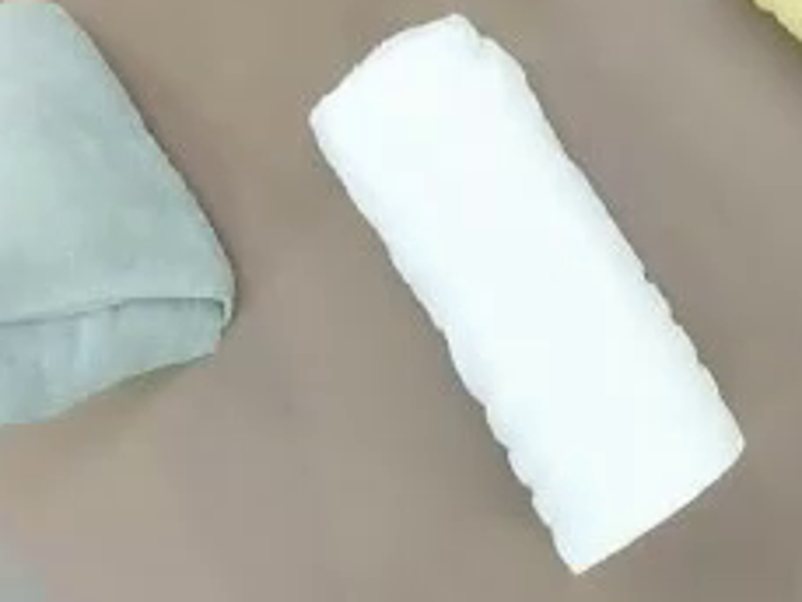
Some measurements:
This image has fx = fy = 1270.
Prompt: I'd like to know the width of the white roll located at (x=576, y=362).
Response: Approximately 3.1 inches.

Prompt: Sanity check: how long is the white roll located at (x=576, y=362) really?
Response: Approximately 8.1 inches.

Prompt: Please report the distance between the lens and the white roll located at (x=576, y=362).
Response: Approximately 18.5 inches.

